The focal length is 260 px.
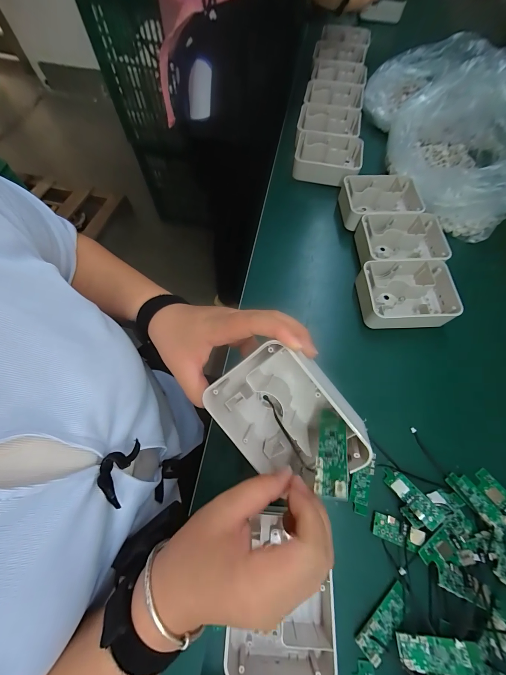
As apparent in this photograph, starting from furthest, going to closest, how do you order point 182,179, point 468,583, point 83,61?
point 83,61
point 182,179
point 468,583

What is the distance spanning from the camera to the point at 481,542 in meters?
0.28

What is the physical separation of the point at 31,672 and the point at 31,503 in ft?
0.36

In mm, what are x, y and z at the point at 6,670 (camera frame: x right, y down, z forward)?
(-142, 192, 152)

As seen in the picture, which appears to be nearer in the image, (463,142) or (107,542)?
(107,542)

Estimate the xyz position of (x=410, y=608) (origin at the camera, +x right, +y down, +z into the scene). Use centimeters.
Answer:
(16.1, 27.7, 27.0)

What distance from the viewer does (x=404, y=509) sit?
0.30m

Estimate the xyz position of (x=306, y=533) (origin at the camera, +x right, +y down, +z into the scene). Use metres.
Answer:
(0.033, 0.121, 0.163)

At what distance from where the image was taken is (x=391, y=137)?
491 mm

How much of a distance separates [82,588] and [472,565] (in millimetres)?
377

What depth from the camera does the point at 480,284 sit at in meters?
0.47

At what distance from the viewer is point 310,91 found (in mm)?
565

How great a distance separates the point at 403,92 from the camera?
591 mm

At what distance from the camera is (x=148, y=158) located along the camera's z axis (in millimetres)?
1114

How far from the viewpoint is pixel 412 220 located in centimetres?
44.5

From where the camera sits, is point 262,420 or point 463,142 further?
point 463,142

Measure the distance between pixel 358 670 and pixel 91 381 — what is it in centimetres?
37.0

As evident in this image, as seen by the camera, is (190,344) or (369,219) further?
(369,219)

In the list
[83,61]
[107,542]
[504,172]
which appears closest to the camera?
[107,542]

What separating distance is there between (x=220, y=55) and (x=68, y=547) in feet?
2.59

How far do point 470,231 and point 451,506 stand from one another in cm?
43.8

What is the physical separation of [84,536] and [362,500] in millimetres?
280

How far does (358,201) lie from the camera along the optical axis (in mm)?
469
